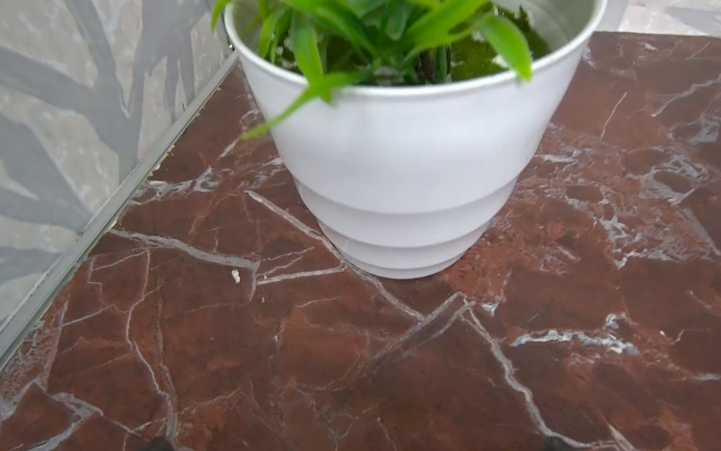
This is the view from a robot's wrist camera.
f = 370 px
Question: Camera distance of the table at [405, 378], in centimetres? Number only.
Answer: 16.5

Question: Camera distance of the surface at [232, 445], in centimetres? Number only.
Answer: 15.3

Question: Camera distance of the surface at [408, 215], in centimetres? Number only.
Answer: 13.6

Question: Camera distance of the surface at [703, 117], in centimetres? Number only.
Answer: 25.6

Question: Camera distance of the surface at [319, 439], in centimetres? Number only.
Answer: 15.1

Question: Camera distance of the surface at [99, 158], in centimetres? Number only.
Answer: 31.2

Question: Kindly provide the distance between the surface at [703, 117] and the table at [405, 378]. In centimetres, please. Number only.
Answer: 26.8

Question: Tell me the distance from the viewpoint to the surface at [13, 206]. In centimetres, please. Number only.
Answer: 25.5

